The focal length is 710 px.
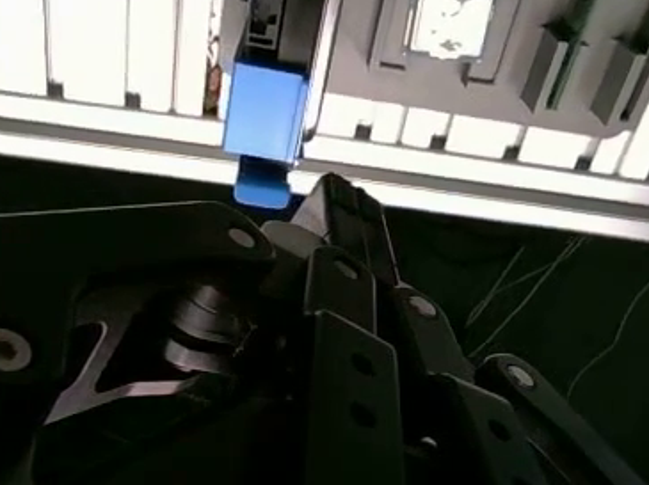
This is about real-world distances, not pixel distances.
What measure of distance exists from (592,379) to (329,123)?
56.41 inches

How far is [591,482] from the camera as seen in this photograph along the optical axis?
10.7 centimetres

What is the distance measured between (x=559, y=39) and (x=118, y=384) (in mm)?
279

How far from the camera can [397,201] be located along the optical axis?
393 mm

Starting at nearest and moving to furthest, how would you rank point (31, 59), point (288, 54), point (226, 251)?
point (226, 251) < point (288, 54) < point (31, 59)

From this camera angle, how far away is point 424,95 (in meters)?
0.351

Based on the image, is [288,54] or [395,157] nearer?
[288,54]

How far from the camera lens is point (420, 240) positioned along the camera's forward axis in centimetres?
139.1

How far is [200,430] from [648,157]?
1.184 feet

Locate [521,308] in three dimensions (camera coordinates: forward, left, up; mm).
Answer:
(1494, -412, -139)

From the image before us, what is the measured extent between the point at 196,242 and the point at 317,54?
3.93 inches

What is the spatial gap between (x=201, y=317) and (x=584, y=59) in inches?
11.38

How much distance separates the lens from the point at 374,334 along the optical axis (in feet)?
0.364

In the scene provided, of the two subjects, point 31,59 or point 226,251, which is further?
point 31,59

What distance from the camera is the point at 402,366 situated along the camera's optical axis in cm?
11.4

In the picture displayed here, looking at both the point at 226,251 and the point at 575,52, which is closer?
the point at 226,251

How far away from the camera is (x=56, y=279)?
0.085 m

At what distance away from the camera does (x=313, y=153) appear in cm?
37.8

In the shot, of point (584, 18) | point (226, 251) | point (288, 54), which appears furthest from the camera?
point (584, 18)

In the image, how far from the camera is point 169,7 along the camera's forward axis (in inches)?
13.19

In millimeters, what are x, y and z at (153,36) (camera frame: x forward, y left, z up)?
(342, 83, 101)

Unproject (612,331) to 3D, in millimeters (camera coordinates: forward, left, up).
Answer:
(1538, -618, -192)

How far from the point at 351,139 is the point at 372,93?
0.103 ft
